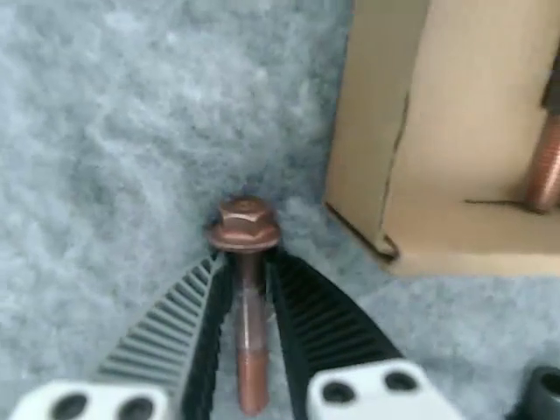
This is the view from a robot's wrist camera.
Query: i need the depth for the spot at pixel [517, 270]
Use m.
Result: Around 0.096 meters.
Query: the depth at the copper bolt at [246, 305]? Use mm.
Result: Around 122 millimeters.
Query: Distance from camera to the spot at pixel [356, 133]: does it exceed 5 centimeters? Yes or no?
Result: Yes.
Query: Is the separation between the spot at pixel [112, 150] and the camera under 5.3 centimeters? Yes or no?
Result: No.
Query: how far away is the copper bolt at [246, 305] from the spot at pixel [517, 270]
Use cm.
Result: Around 7.4 centimeters.
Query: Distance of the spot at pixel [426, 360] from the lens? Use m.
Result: Around 0.154 meters.
